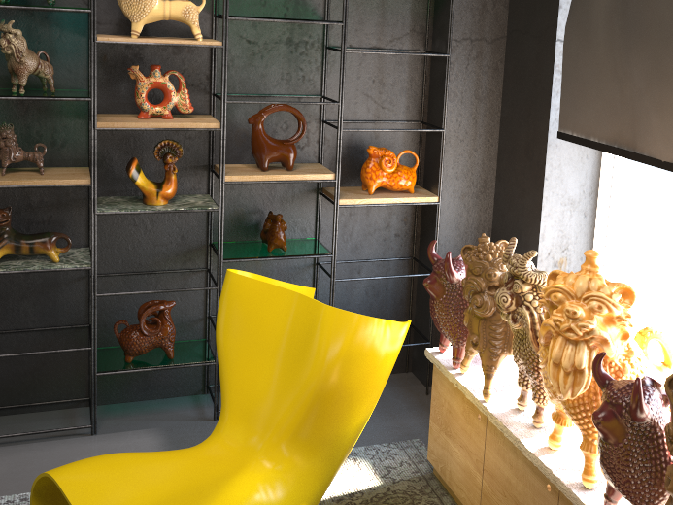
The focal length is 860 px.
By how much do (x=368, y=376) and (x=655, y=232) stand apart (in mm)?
2351

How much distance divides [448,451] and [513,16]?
192cm

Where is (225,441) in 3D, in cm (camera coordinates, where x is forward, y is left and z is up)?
(286, 35, -60)

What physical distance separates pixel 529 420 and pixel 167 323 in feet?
5.47

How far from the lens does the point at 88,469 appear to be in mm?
2646

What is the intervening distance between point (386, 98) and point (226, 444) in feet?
5.97

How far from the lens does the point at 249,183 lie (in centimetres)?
361

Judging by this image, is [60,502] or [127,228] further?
[127,228]

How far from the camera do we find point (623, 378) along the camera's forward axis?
2.30m

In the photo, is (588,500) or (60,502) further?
(60,502)

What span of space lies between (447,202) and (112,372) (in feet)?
5.37

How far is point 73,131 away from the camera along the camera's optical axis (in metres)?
3.61

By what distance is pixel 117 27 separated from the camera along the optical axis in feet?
11.6

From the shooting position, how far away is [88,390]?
3.94 m

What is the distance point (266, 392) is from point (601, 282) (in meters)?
1.15

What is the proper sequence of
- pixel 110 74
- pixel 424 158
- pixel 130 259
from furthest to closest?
pixel 424 158
pixel 130 259
pixel 110 74

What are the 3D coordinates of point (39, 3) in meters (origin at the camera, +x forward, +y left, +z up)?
(3.43, 1.19, 0.99)

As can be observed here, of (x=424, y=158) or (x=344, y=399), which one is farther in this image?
(x=424, y=158)

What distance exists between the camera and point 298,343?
2760 millimetres

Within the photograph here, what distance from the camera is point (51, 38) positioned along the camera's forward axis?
3.48 meters

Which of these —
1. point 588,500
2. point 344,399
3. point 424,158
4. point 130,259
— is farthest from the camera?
point 424,158

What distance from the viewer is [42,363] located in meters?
3.85

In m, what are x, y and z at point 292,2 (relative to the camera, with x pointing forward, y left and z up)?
(3.71, 0.20, 1.10)
